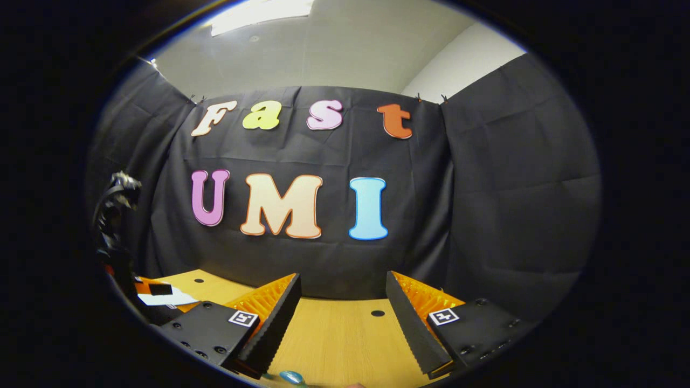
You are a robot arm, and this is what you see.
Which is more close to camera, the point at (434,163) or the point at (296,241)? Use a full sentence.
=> For the point at (434,163) versus the point at (296,241), closer to the camera is the point at (296,241).
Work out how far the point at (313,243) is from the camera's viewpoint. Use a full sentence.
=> From the lens, the point at (313,243) is about 73.7 centimetres away.
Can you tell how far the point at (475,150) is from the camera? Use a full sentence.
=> From the viewpoint of this photo, the point at (475,150) is 69.8 centimetres away.
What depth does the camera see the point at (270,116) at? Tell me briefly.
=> The point at (270,116) is at a depth of 82.8 centimetres.
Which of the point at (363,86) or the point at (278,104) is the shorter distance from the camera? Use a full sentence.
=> The point at (363,86) and the point at (278,104) differ in depth, and the closer of them is the point at (278,104).
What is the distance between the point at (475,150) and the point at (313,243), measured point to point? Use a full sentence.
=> The actual distance between the point at (475,150) and the point at (313,243) is close to 98.5 centimetres.
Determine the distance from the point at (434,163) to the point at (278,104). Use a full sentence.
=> The distance of the point at (434,163) from the point at (278,104) is about 99.5 centimetres.
